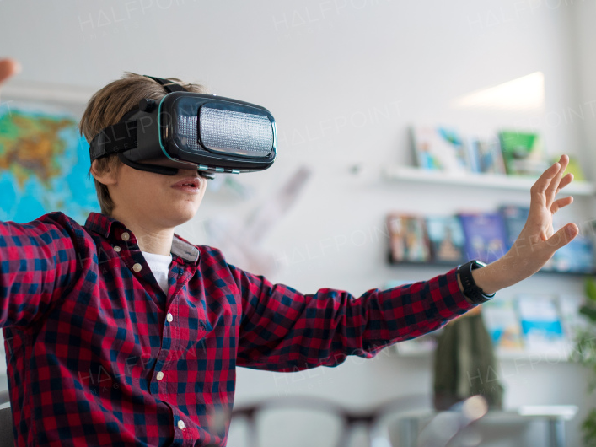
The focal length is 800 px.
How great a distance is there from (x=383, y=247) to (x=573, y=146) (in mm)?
1435

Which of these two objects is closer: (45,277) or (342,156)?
(45,277)

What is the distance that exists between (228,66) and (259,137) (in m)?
2.61

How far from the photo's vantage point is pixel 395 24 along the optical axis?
4319 millimetres

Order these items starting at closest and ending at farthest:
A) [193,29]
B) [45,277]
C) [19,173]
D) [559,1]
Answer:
[45,277], [19,173], [193,29], [559,1]

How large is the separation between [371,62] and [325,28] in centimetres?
30

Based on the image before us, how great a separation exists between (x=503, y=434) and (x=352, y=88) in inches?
74.3

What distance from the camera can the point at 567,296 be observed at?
14.5 ft

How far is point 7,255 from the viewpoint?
3.71 feet

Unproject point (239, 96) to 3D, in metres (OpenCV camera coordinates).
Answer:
(-0.28, -0.62, 3.89)

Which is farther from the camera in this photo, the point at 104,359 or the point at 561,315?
the point at 561,315

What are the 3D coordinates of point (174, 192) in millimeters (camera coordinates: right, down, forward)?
(-223, -56, 1442)

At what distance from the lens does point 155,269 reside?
1.48 metres

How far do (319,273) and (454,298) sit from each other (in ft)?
7.93

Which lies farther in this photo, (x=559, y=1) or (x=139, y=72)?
(x=559, y=1)

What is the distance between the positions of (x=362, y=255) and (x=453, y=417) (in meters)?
3.30

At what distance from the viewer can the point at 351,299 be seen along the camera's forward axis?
163 centimetres

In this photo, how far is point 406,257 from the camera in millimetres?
4049

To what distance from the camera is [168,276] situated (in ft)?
4.84

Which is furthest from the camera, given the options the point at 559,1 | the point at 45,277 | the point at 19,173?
the point at 559,1

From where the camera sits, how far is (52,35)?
11.8ft

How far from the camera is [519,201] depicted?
4443mm

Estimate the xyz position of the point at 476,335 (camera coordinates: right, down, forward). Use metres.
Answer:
(0.83, 0.52, 3.79)
